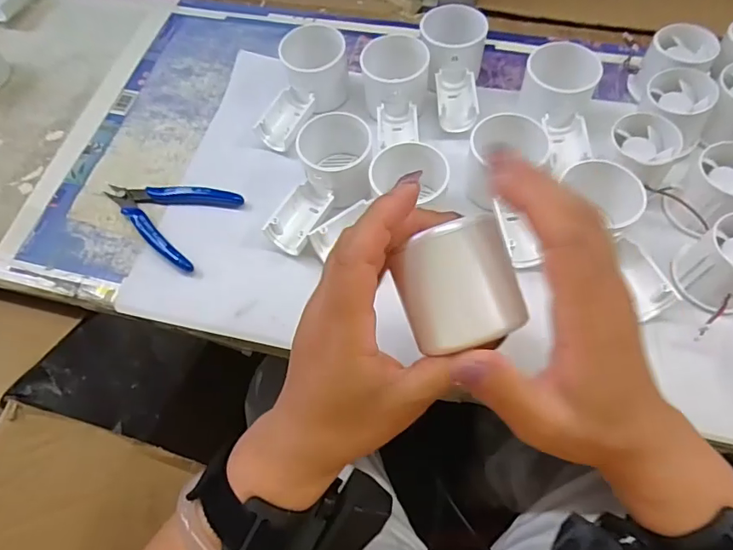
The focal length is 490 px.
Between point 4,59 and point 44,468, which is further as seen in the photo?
point 4,59

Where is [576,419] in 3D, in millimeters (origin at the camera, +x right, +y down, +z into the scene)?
(87, 60, 202)

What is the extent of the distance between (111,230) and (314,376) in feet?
0.950

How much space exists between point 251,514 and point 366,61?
361 millimetres

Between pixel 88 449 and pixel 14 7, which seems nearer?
pixel 88 449

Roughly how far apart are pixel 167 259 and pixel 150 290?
1.12 inches

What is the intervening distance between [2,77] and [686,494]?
681 millimetres

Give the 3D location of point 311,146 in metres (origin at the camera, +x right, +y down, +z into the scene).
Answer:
(-0.046, -0.106, 0.401)

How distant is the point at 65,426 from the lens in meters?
0.352

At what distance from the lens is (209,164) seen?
17.51 inches

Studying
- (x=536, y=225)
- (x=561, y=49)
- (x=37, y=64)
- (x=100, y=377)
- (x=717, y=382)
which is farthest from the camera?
(x=100, y=377)

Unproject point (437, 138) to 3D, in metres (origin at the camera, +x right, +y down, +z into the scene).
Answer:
(0.064, -0.124, 0.443)

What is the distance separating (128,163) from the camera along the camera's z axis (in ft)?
1.483

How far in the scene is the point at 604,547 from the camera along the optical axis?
233 mm

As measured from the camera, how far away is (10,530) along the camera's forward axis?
1.036ft

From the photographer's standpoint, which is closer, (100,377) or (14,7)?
(14,7)

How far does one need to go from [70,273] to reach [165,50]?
271mm

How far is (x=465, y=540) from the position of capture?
866 millimetres

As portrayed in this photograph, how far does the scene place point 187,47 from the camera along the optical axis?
0.522 m

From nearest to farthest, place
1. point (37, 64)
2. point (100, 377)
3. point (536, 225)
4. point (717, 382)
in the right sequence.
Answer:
point (536, 225) → point (717, 382) → point (37, 64) → point (100, 377)

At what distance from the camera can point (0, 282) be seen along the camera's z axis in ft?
1.338

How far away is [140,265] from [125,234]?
1.47 inches

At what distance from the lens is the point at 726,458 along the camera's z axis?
0.239 metres
